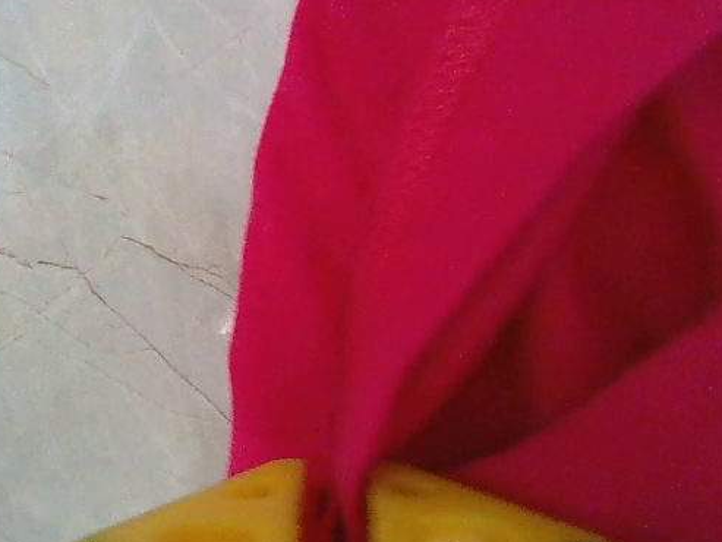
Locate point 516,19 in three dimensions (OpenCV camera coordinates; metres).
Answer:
(0.018, -0.030, 0.070)

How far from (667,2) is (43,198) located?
11.0 centimetres

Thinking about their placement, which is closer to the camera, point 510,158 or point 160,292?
point 510,158

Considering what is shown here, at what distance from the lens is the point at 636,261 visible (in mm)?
78

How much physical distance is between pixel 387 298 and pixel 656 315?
3.6cm

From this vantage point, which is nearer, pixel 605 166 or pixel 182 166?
pixel 605 166

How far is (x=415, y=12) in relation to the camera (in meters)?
0.076

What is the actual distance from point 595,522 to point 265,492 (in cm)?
4.5

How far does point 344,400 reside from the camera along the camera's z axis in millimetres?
85

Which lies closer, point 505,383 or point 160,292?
point 505,383

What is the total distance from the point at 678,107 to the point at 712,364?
0.105 ft

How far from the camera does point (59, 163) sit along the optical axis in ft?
0.356

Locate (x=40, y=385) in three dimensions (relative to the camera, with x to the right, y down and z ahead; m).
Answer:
(-0.073, 0.026, 0.126)

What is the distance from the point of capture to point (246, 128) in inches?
3.78

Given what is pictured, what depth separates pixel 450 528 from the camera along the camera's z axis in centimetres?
7.1

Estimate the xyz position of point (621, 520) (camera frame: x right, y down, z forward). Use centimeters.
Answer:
(3.4, 3.3, 7.8)

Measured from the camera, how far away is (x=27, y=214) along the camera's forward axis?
4.49 inches

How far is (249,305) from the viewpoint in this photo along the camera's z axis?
0.310 feet

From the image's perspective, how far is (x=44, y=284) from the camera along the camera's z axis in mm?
118

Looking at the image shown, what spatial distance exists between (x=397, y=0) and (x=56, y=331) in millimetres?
97

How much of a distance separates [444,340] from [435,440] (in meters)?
0.018
